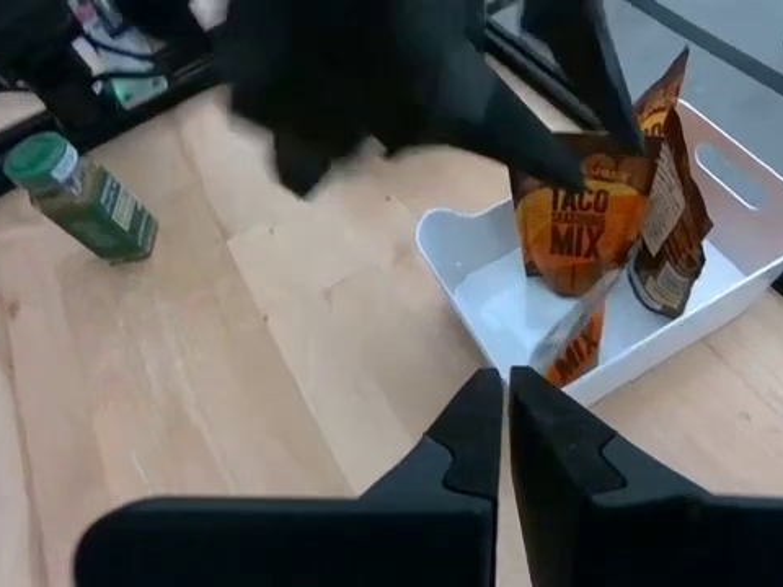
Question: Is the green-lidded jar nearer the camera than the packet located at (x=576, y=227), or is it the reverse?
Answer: It's the packet.

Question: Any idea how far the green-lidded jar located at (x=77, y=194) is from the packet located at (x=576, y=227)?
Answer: It's about 14.0 inches.

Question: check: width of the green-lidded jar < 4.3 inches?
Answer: yes

